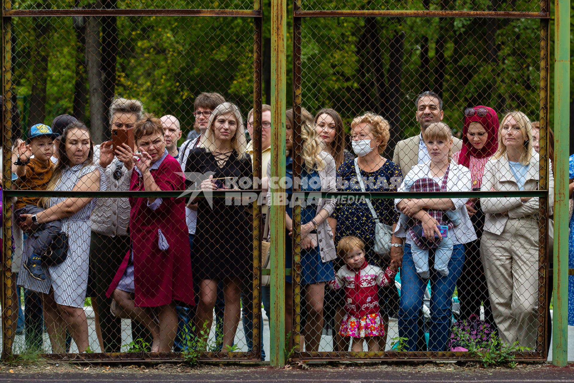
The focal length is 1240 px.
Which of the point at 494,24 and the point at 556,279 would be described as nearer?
the point at 556,279

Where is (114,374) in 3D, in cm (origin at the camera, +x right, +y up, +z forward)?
(-109, -116, 787)

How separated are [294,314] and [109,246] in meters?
1.69

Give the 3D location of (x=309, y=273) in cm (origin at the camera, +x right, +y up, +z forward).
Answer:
(16, -57, 869)

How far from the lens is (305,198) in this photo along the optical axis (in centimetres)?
823

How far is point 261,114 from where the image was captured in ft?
26.4

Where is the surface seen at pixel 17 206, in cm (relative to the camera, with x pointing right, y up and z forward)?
(-193, -11, 891)

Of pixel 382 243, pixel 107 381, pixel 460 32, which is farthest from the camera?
pixel 460 32

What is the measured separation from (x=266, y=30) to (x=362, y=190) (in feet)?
67.3

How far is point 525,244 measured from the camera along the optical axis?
868 centimetres

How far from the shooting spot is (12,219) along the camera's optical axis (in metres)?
8.20

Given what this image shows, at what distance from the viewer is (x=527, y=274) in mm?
8672

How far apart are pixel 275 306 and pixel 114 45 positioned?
8.56ft

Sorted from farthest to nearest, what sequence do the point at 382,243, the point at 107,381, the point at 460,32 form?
the point at 460,32, the point at 382,243, the point at 107,381

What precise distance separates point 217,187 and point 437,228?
1526 millimetres

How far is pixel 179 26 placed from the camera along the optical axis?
27547 mm

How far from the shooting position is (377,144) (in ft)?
30.3

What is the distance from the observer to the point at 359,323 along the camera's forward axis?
886 cm

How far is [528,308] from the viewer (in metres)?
8.55

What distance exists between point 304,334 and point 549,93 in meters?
2.38

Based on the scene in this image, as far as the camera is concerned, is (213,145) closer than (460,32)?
Yes

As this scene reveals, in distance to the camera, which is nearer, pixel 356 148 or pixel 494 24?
pixel 356 148

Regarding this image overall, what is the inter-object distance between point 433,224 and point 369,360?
3.40 feet
